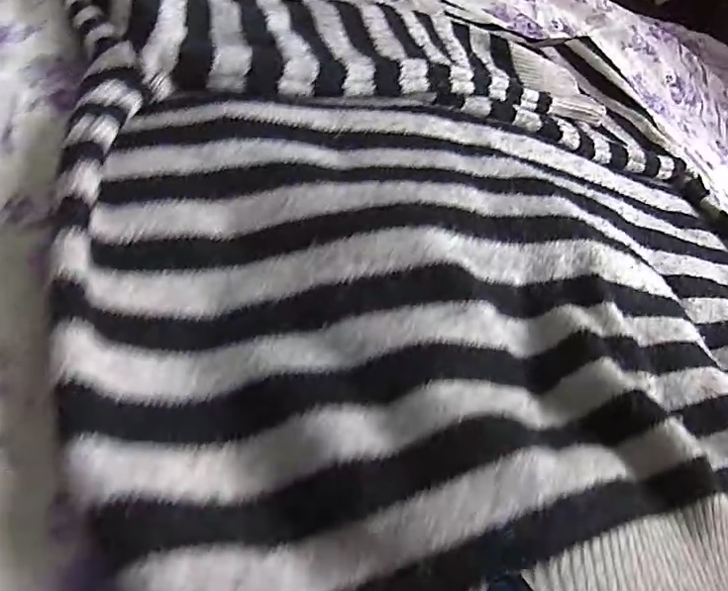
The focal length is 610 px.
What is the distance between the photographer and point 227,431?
136mm

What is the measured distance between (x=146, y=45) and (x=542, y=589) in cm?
23.2

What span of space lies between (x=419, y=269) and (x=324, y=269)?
2.9cm

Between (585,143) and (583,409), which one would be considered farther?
(585,143)

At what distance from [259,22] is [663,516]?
10.76 inches

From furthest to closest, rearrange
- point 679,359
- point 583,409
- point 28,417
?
point 679,359
point 583,409
point 28,417

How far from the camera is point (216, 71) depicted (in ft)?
0.749

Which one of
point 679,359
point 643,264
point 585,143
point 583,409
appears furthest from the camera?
point 585,143

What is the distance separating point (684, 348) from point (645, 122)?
227mm

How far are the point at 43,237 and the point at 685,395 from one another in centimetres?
23.0

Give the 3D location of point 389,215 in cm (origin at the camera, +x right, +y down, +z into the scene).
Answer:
(0.9, -2.7, 20.1)

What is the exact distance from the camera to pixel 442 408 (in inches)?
6.07

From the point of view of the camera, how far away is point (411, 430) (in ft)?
0.483

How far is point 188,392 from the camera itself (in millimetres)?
139

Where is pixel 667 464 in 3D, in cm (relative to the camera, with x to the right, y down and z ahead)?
(9.9, 4.7, 17.2)

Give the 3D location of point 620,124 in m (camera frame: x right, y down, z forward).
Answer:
(0.182, -0.124, 0.388)

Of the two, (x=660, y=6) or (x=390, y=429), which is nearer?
(x=390, y=429)

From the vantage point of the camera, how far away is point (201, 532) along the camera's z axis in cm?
11.0

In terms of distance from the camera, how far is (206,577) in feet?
0.335

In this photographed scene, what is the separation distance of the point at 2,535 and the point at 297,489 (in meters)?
0.067

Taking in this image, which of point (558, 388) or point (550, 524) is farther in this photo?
point (558, 388)

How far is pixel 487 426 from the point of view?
0.154 metres

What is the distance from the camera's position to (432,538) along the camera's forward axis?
129 mm
